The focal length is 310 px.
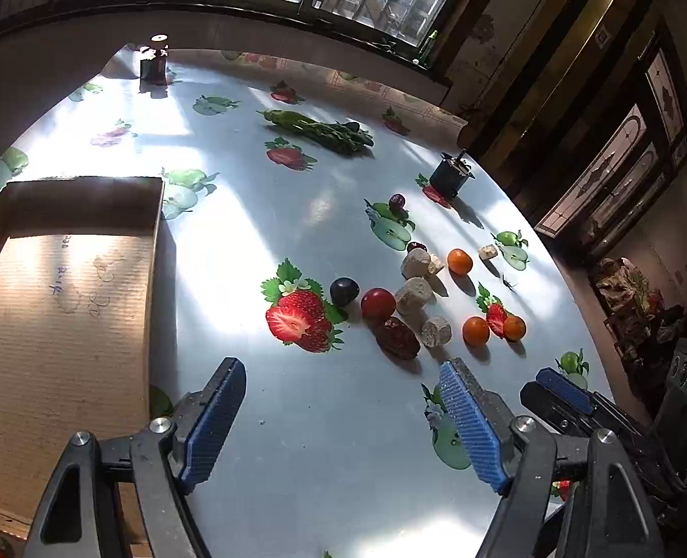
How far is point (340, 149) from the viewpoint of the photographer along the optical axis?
46.7cm

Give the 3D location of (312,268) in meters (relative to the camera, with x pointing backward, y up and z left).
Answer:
(-0.298, 0.011, 0.030)

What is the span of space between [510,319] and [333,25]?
4.383 ft

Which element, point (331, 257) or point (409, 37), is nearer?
point (331, 257)

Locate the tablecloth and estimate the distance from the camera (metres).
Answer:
(245, 222), 0.298 metres

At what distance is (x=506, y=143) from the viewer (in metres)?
1.224

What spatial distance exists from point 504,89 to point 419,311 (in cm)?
150.8

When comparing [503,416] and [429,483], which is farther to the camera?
[429,483]

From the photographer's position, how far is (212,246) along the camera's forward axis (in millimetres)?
266

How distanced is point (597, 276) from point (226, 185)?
4085 millimetres

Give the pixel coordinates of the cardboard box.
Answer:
(55,292)

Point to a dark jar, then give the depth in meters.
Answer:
[154,62], 0.401 meters

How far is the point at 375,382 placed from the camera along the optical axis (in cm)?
24.7

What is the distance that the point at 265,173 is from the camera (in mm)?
361

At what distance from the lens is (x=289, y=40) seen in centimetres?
94.5

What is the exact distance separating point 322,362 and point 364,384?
0.039 m

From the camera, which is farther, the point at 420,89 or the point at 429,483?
the point at 420,89

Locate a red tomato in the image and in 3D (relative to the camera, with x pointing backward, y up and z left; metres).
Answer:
(377, 303), at (-0.272, -0.022, -0.031)

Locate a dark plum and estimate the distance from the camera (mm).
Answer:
[343, 290], 273 mm

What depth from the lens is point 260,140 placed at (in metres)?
0.407

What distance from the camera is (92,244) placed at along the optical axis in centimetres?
20.7

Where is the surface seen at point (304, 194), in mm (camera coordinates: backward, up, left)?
(-364, 103, 48)
